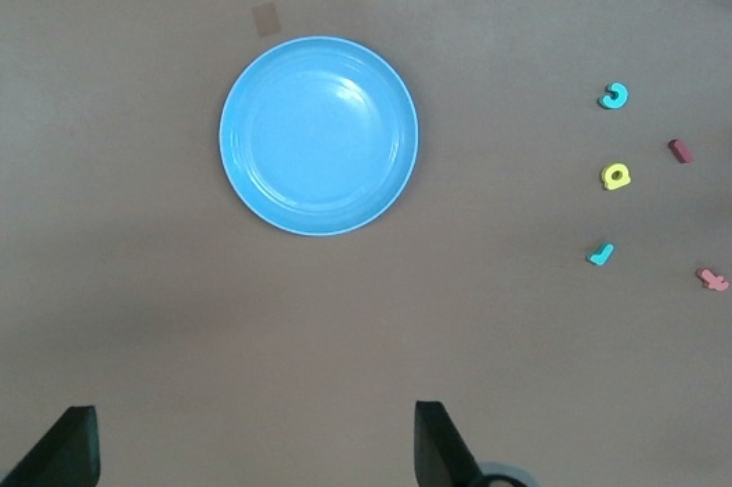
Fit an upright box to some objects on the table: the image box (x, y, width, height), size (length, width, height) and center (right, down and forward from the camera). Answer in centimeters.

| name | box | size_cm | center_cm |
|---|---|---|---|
| blue plate | [220, 37, 198, 198] | [19.3, 19.2, 1.9] | [-4.8, -10.7, 54.0] |

